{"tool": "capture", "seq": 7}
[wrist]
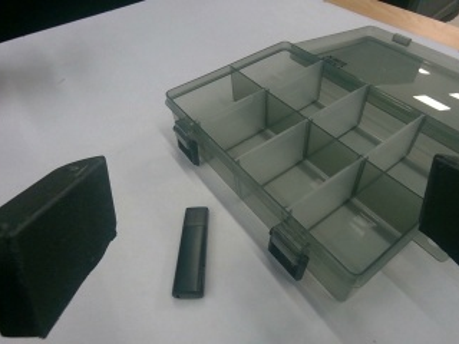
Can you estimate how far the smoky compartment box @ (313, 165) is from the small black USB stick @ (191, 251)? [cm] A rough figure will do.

11 cm.

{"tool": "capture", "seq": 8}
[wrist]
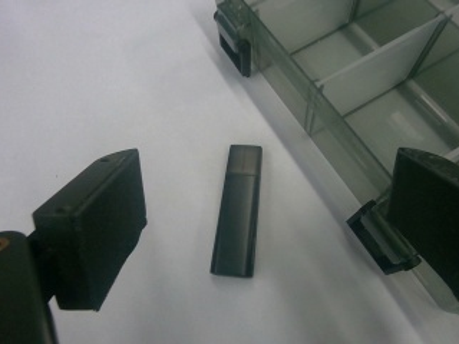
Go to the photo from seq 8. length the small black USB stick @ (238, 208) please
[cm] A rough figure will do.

6 cm.

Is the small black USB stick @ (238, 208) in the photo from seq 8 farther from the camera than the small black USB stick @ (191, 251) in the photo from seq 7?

No.

